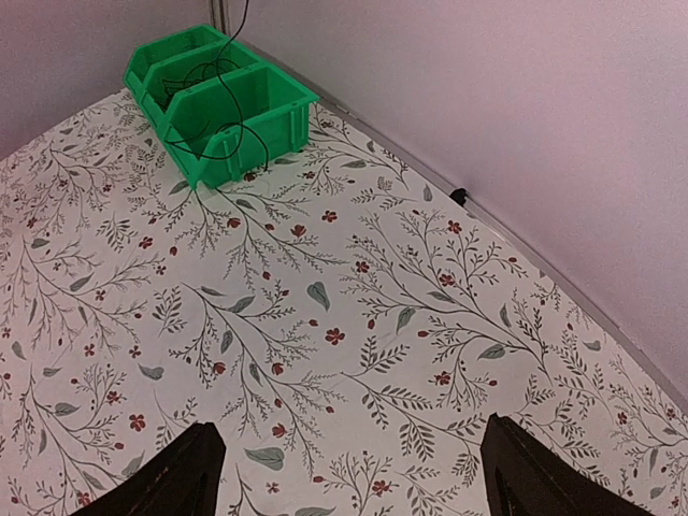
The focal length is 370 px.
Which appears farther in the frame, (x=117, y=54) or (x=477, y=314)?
(x=117, y=54)

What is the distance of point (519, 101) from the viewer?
33.6cm

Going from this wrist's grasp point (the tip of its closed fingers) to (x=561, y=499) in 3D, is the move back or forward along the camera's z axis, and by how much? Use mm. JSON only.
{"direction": "back", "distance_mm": 40}

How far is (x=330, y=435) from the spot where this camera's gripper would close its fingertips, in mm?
212

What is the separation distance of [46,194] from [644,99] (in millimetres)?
722

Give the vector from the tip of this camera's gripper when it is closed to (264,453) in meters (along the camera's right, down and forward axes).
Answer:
(-0.068, 0.110, 0.174)

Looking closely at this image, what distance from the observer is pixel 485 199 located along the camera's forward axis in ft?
1.488

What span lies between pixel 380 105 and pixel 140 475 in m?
0.521

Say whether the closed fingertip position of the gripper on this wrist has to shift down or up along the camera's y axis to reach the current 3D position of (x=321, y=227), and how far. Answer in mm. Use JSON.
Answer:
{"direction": "up", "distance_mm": 83}

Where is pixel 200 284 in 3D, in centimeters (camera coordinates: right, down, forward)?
(-14.7, 2.9, 35.0)

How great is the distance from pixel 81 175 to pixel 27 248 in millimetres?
134

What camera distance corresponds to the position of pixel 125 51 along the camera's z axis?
557 millimetres

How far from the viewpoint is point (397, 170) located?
463 millimetres

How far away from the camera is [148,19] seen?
0.546 meters

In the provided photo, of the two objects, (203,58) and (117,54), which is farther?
(117,54)

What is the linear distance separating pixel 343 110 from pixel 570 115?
1.183ft

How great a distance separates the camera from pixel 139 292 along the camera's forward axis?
337 millimetres

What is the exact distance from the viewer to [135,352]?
30.3 centimetres

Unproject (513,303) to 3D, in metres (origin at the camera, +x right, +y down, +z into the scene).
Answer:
(0.181, 0.052, 0.365)

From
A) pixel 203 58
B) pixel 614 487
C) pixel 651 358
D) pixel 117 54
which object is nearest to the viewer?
pixel 614 487

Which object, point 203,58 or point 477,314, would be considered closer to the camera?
point 477,314

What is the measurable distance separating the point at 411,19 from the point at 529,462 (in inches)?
17.66

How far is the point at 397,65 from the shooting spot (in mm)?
431

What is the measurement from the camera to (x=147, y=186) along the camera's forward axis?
420 mm

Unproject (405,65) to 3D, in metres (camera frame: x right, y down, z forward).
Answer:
(0.077, -0.244, 0.422)

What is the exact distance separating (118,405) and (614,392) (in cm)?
50.5

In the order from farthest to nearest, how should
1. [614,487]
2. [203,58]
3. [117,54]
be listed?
[117,54], [203,58], [614,487]
